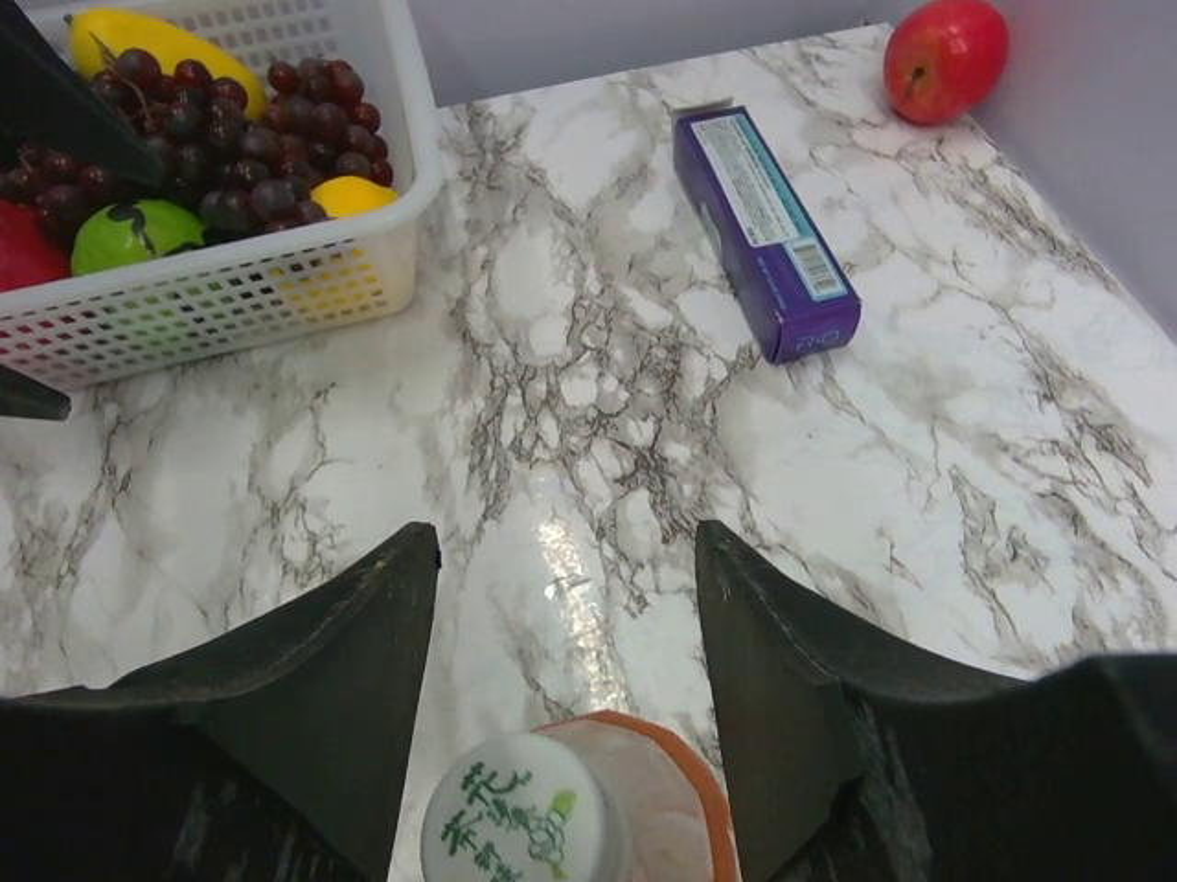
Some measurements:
Which side, left or right, should the arm veer to deliberately nudge the purple box @ (802, 307)? Return JSON. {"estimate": "right"}
Right or left: which direction should I push the red apple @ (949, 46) to close its gap with the photo's centre line? Return JSON. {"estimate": "left"}
